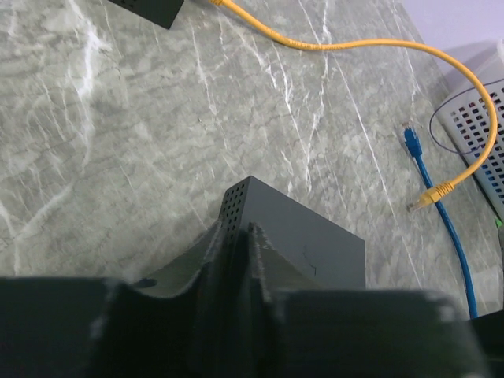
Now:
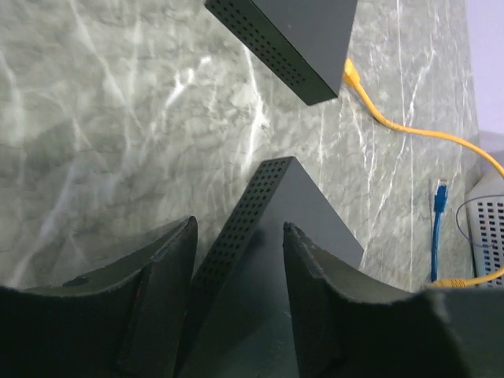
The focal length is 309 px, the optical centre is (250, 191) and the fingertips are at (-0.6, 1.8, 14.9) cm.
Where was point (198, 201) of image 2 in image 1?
[14, 129]
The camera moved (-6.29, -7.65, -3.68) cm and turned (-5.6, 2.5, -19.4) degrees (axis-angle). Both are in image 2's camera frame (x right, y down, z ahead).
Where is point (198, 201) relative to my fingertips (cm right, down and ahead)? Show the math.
In image 1: (14, 129)
Lens distortion: small
Without the rotation = (14, 129) rotated by (5.6, -2.5, 19.4) degrees = (25, 11)
Shift in y = 11 - 201 = -190 px
Pixels from centre = 11 - 191 = -180 px
Depth = (focal length · move down - pixels from centre · move ahead) / shift = (309 · (-7.65) - (-180) · (-3.68)) / (-190) = (-2363.85 - 662.4) / (-190) = -3026.25 / (-190) = 15.9 cm
Right of the camera = (x - centre x) · depth / focal length = (198 - 250) · 15.9 / 309 = -2.7 cm
Down from the camera = (y - centre y) · depth / focal length = (201 - 191) · 15.9 / 309 = 0.5 cm
Offset = (right, down, depth) - fingertips = (-2.7, 0.5, 15.9) - (-0.6, 1.8, 14.9) = (-2.1, -1.3, 1.0) cm
Between the fingers? no
